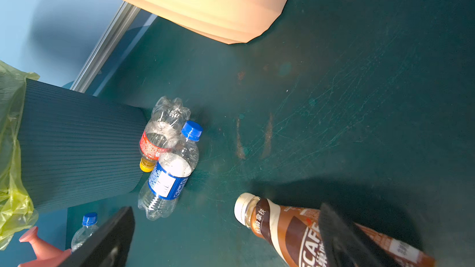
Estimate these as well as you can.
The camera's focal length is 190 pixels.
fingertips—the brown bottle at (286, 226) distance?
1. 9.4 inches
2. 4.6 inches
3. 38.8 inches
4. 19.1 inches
2
